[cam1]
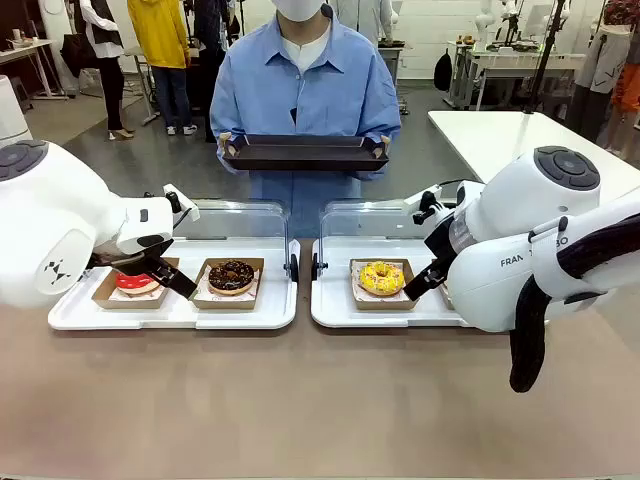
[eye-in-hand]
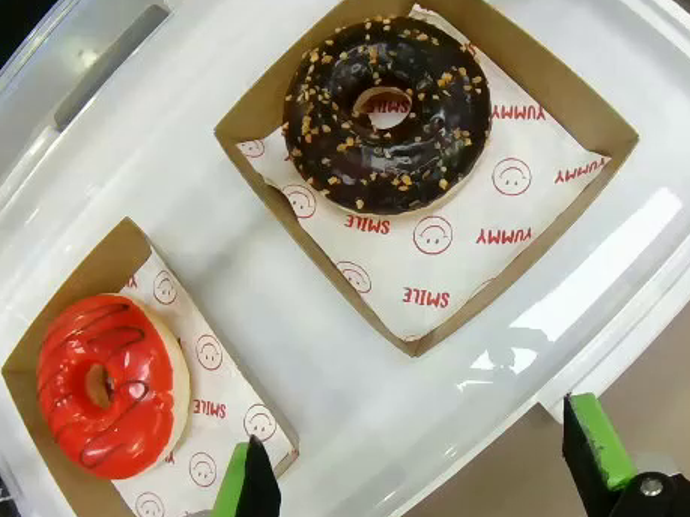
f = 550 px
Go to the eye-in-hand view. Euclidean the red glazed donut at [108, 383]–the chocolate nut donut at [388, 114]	19 cm.
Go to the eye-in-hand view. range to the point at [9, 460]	27 cm.
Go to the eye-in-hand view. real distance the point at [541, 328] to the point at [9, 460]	31 cm.
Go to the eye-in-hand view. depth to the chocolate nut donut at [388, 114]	24 cm.
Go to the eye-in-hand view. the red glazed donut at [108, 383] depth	26 cm.
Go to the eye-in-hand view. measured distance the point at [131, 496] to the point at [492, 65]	29 cm.
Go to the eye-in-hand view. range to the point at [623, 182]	22 cm.
